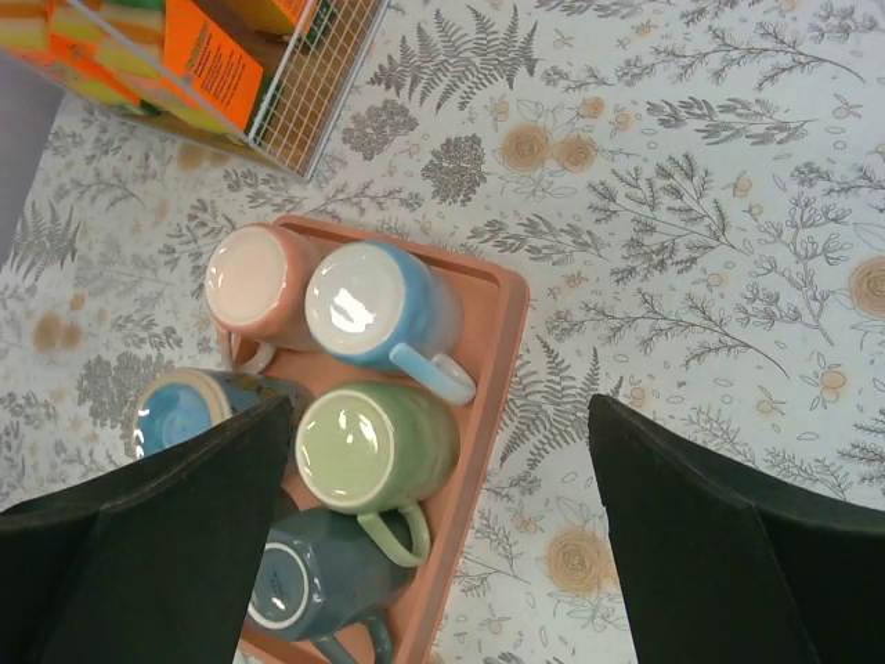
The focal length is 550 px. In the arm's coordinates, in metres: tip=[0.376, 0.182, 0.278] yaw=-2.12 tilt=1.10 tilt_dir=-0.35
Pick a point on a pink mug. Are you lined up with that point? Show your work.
Pink mug: pixel (259, 269)
Spot straight below the gripper: (572, 431)
Gap right in the image ≈ -0.193 m
Gap up in the image ≈ 0.110 m
Image right, in the arm's axes = (cos(yaw), sin(yaw)) = (cos(-2.12), sin(-2.12)) = (-0.522, -0.853)
Image up, in the arm's axes = (-sin(yaw), cos(yaw)) = (0.853, -0.522)
Move = gap right × image right + gap up × image up = -0.193 × (-0.522, -0.853) + 0.110 × (0.853, -0.522) = (0.195, 0.107) m
New position = tip + move = (0.376, 0.182) + (0.195, 0.107) = (0.571, 0.289) m
Distance to move = √(0.195² + 0.107²) = 0.222 m
Lined up (within 0.02 m)? 0.222 ≥ 0.02, so no
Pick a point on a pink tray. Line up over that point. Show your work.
Pink tray: pixel (492, 291)
Spot straight below the gripper: (572, 431)
Gap right in the image ≈ -0.052 m
Gap up in the image ≈ 0.103 m
Image right, in the arm's axes = (cos(yaw), sin(yaw)) = (cos(-2.12), sin(-2.12)) = (-0.522, -0.853)
Image up, in the arm's axes = (-sin(yaw), cos(yaw)) = (0.853, -0.522)
Move = gap right × image right + gap up × image up = -0.052 × (-0.522, -0.853) + 0.103 × (0.853, -0.522) = (0.115, -0.009) m
New position = tip + move = (0.376, 0.182) + (0.115, -0.009) = (0.491, 0.173) m
Distance to move = √(0.115² + (-0.009)²) = 0.115 m
Already lined up (within 0.02 m)? 0.115 ≥ 0.02, so no
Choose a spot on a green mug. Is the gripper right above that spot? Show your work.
Green mug: pixel (376, 443)
Spot straight below the gripper: (572, 431)
Gap right in the image ≈ -0.102 m
Gap up in the image ≈ -0.008 m
Image right, in the arm's axes = (cos(yaw), sin(yaw)) = (cos(-2.12), sin(-2.12)) = (-0.522, -0.853)
Image up, in the arm's axes = (-sin(yaw), cos(yaw)) = (0.853, -0.522)
Move = gap right × image right + gap up × image up = -0.102 × (-0.522, -0.853) + (-0.008) × (0.853, -0.522) = (0.046, 0.091) m
New position = tip + move = (0.376, 0.182) + (0.046, 0.091) = (0.422, 0.273) m
Distance to move = √(0.046² + 0.091²) = 0.102 m
Lined up (within 0.02 m)? 0.102 ≥ 0.02, so no
